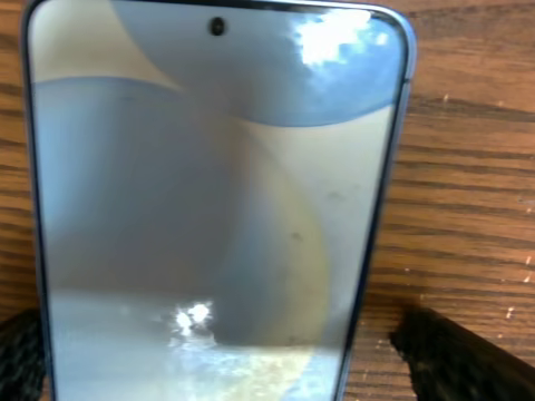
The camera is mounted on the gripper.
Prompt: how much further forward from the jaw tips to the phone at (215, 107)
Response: 8 millimeters

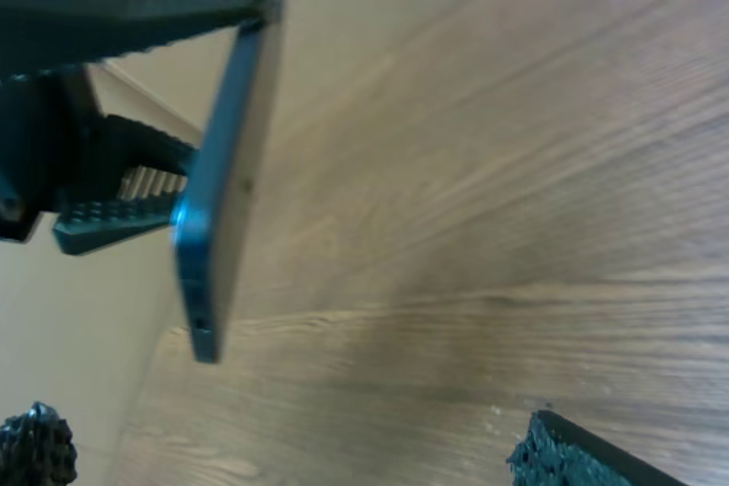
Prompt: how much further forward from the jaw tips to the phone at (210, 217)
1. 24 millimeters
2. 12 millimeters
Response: 1.

